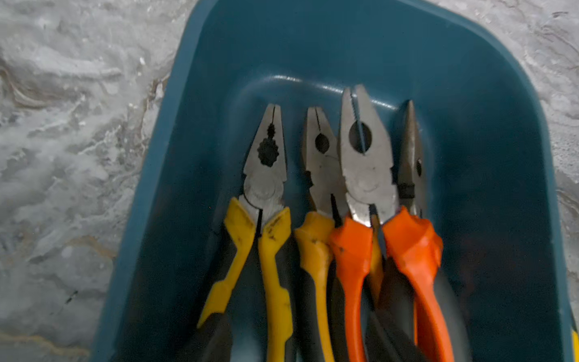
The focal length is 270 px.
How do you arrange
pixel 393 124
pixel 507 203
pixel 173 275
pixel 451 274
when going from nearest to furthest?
pixel 173 275, pixel 507 203, pixel 451 274, pixel 393 124

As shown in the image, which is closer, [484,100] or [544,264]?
[544,264]

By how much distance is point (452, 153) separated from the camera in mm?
161

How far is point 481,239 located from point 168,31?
0.21 metres

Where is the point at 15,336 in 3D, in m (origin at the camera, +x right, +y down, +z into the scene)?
(-0.117, 0.062, 0.122)

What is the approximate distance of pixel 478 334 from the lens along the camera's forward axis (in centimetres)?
13.6

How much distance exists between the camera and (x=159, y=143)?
0.278 ft

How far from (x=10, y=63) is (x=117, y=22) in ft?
0.18

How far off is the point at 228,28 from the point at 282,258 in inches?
3.94

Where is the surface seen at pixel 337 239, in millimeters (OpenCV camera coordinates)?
(22, 24, 122)

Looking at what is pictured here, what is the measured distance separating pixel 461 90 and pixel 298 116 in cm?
9.4

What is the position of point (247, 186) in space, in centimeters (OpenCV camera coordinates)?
(-2.1, 0.2, 13.7)

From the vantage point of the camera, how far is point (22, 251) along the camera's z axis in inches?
5.04

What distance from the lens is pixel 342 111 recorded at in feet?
0.39

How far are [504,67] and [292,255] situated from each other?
0.442ft

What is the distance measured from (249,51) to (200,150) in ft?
0.19

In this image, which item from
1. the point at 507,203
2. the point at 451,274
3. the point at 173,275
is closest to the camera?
the point at 173,275

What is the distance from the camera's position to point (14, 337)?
0.400ft

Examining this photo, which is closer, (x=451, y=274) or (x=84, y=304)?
(x=84, y=304)

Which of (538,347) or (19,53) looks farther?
(19,53)

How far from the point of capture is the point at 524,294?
0.387 ft

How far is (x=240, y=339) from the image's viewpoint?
0.14 m

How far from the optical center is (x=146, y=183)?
82 mm
